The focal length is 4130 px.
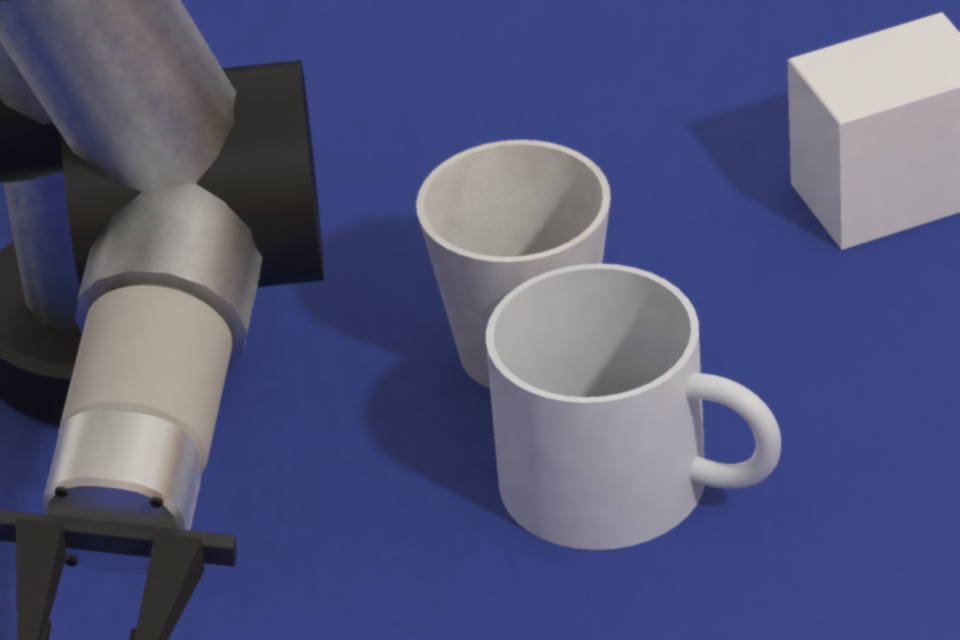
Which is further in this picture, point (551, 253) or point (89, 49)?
point (551, 253)

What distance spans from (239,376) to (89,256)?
200 mm

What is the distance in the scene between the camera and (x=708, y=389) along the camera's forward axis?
5.233ft

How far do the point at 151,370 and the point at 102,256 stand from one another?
59 millimetres

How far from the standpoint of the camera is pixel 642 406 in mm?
1585

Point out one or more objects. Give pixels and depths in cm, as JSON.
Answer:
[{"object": "box", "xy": [878, 130], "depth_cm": 172.4}]

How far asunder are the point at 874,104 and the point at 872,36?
47 mm

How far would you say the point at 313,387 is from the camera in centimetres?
171.4

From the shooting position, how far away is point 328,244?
1786mm

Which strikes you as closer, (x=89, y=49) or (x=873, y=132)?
(x=89, y=49)

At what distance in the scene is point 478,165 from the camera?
1700mm

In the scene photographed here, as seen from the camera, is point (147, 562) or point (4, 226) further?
point (4, 226)

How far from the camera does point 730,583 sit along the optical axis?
160.9 cm

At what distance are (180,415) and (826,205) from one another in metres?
0.387

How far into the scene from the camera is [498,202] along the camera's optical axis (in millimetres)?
1712

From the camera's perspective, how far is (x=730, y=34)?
1.881 metres

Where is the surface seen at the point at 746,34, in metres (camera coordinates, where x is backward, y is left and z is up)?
(-1.880, -0.121, 0.130)

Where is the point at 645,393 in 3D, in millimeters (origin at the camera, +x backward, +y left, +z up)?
(-1582, -63, -28)
